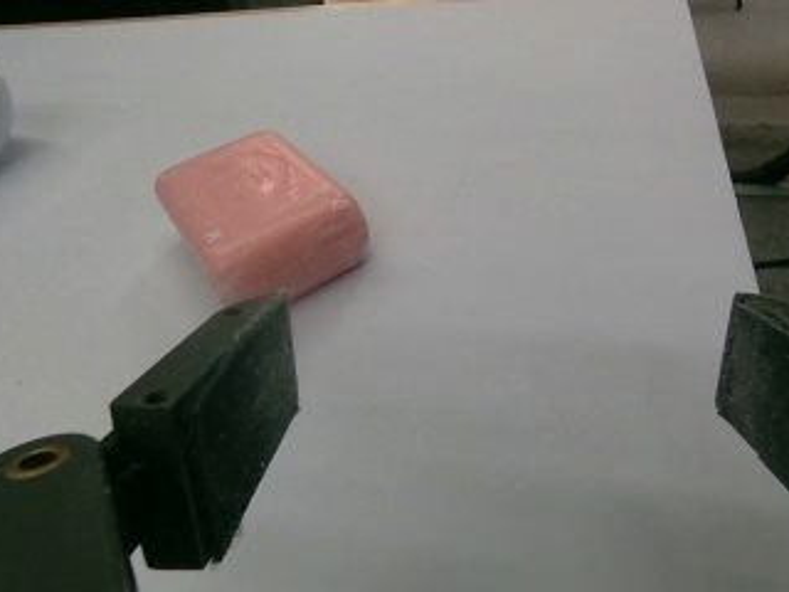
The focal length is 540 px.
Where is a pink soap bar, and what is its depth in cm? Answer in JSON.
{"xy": [272, 225], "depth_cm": 16.7}
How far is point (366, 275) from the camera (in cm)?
18.6
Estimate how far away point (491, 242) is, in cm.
19.0
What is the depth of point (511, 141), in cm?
23.9
